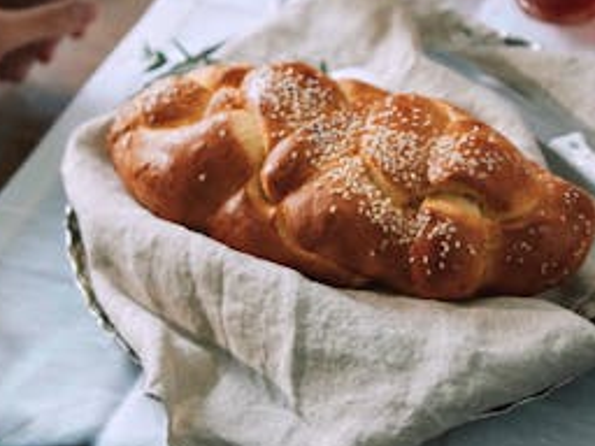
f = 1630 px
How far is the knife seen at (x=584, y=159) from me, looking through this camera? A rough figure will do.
approximately 98 centimeters
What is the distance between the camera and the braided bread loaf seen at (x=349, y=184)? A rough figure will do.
approximately 90 centimeters
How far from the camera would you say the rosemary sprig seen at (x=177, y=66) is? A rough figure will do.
approximately 110 centimeters
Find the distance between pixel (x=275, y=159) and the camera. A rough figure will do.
approximately 92 centimeters
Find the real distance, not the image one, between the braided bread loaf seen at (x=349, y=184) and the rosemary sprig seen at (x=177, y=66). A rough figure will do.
approximately 24 centimeters
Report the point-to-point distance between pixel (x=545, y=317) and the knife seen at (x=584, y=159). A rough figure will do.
approximately 14 centimeters
